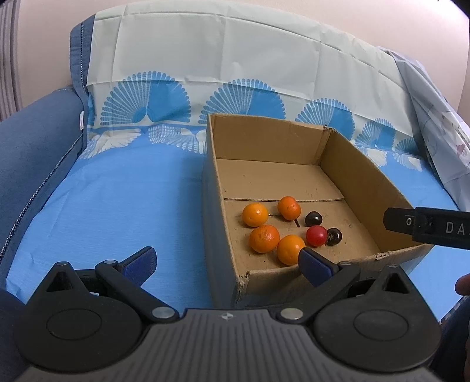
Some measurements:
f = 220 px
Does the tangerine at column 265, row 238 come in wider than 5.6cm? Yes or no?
No
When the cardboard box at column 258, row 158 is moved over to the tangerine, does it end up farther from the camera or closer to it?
Closer
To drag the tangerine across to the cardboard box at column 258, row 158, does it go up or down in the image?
Up
